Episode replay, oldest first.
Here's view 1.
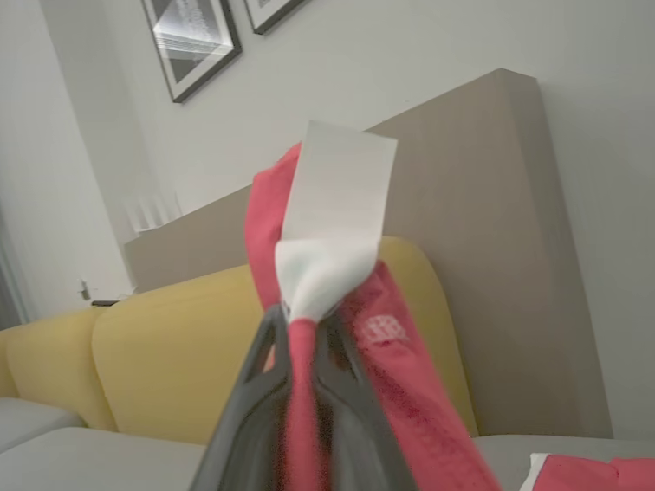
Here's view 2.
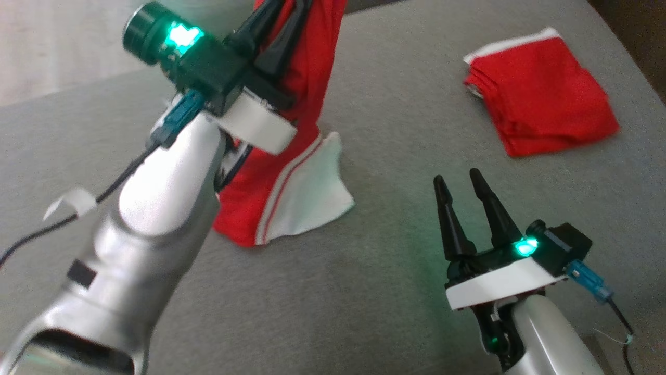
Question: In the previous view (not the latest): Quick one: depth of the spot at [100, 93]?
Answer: 1752 millimetres

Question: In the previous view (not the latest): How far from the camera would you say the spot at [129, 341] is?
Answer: 1131 millimetres

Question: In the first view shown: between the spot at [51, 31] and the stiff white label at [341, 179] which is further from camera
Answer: the spot at [51, 31]

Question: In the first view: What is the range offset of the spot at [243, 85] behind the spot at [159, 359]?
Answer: 431 millimetres

